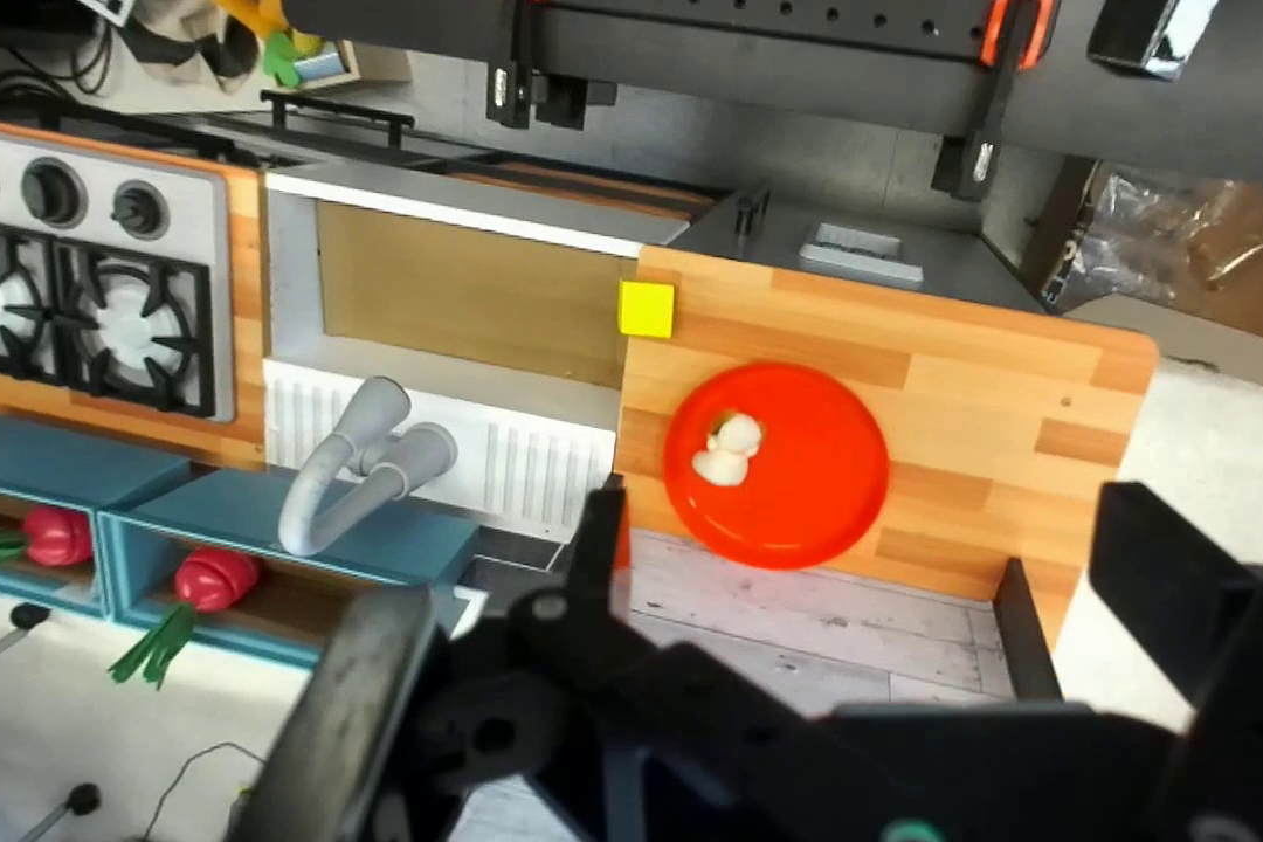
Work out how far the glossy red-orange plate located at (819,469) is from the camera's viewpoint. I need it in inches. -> 27.7
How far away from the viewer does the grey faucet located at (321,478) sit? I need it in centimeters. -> 59.6
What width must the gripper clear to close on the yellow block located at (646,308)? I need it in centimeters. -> 4.4
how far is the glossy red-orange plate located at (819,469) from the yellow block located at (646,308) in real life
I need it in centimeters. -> 19.2
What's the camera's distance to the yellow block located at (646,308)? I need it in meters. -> 0.664
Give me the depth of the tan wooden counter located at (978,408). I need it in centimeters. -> 66.7
